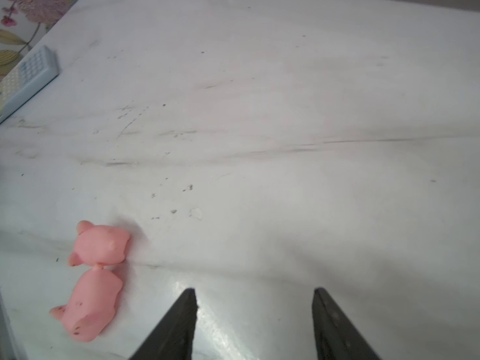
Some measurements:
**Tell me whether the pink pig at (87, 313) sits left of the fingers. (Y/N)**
Y.

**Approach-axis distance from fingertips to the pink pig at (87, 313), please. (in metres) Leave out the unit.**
0.034

